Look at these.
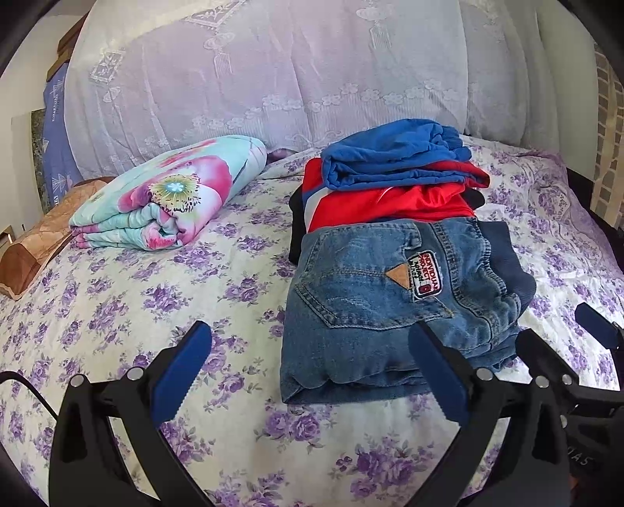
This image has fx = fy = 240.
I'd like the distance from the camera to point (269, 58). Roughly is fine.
19 inches
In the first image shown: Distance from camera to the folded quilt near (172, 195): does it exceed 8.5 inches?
Yes
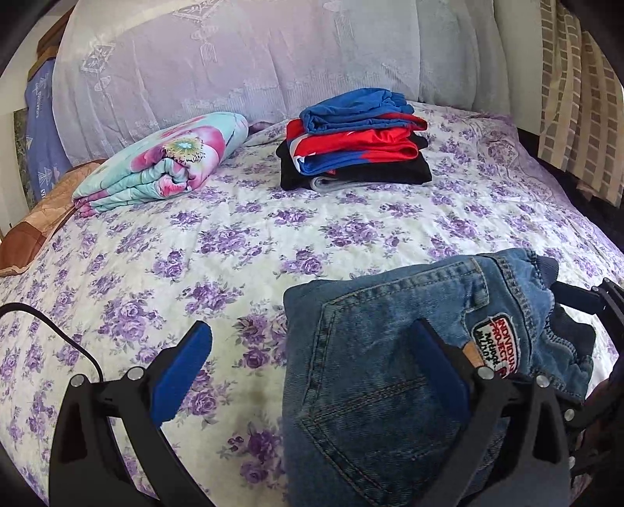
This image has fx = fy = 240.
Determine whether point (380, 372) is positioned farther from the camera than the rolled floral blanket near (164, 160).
No
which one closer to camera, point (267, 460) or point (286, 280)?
Point (267, 460)
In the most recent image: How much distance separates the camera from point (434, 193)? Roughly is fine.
15 inches
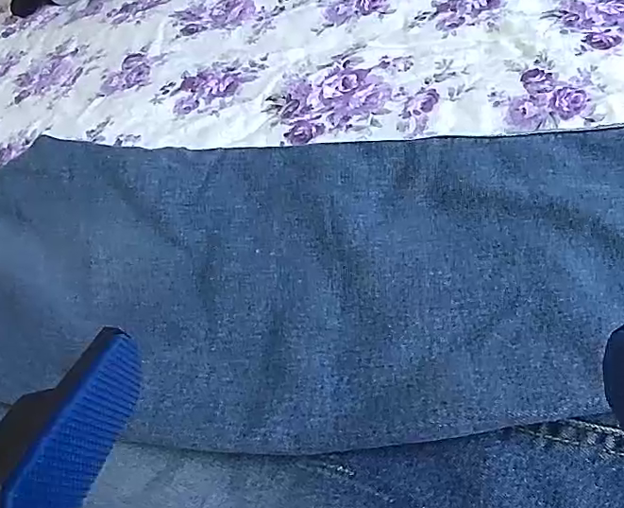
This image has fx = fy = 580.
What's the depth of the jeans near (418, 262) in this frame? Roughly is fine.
8 inches
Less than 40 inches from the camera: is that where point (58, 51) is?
Yes
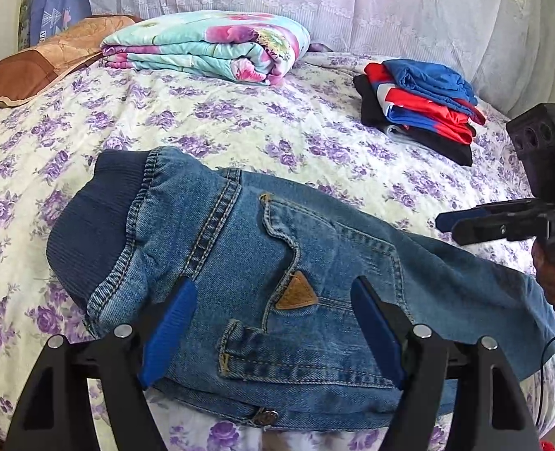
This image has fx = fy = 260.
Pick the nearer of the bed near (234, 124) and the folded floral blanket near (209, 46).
The bed
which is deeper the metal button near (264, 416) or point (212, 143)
Point (212, 143)
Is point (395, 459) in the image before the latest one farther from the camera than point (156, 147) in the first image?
No
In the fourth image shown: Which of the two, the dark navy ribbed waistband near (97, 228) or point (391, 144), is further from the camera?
Point (391, 144)
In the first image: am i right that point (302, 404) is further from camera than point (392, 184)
No
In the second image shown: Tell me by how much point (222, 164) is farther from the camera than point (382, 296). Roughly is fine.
18 inches
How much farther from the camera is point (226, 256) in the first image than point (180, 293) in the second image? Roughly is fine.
5 inches
